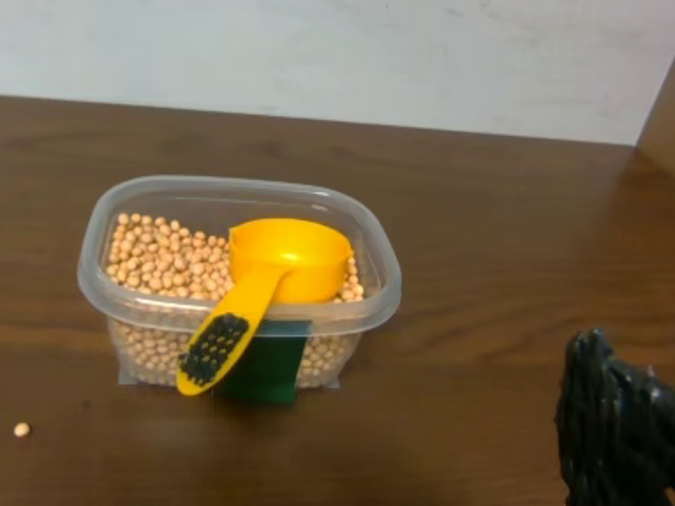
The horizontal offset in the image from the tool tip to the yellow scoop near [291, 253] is 0.015m to the right.
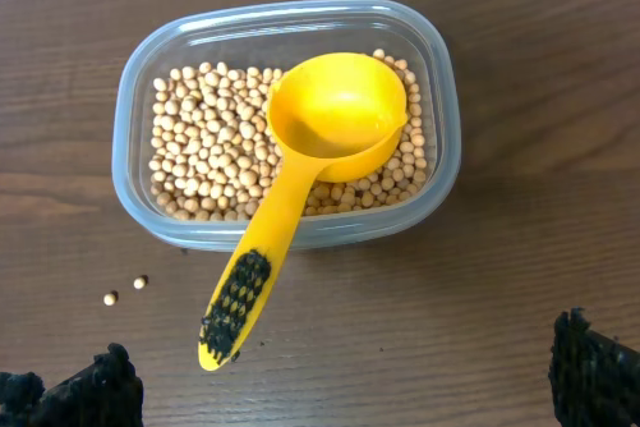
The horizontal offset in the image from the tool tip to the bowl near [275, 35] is 0.029m to the left.
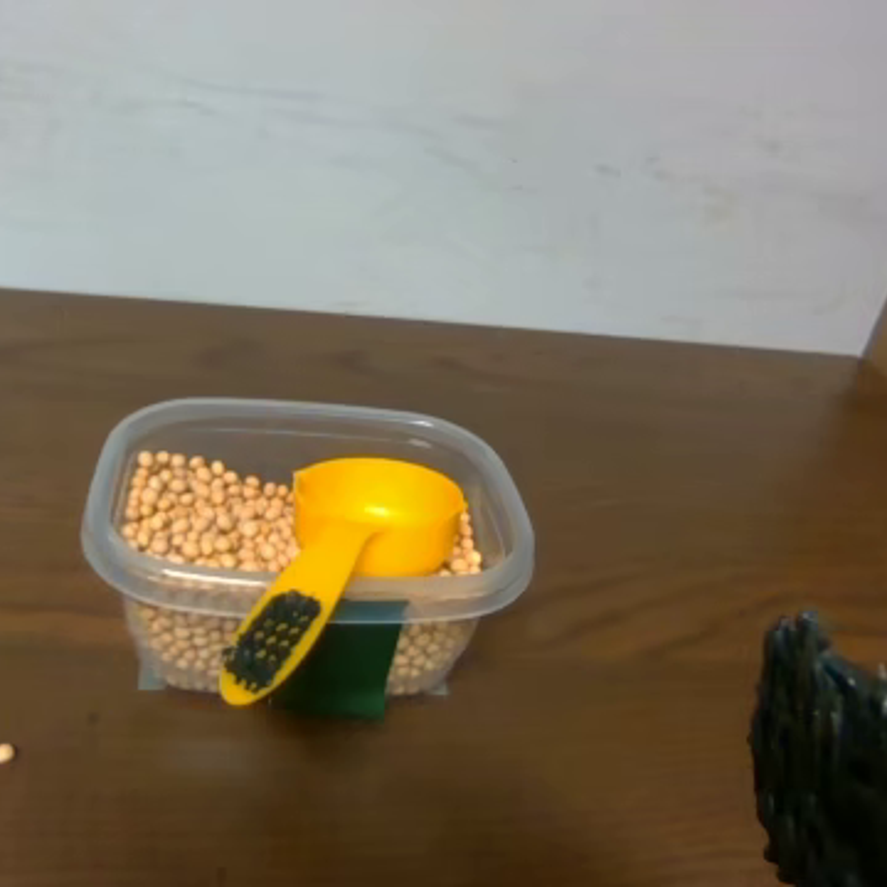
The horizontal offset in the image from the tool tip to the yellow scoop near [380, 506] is 0.015m to the right.
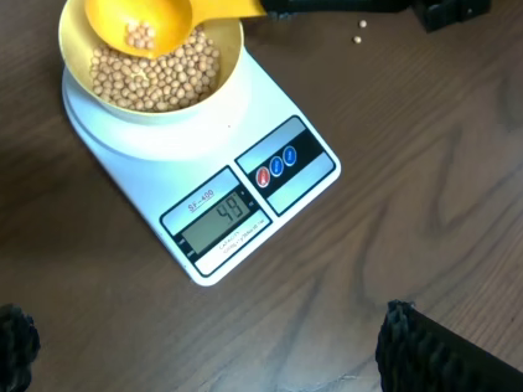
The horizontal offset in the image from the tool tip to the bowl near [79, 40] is 0.089m to the left.
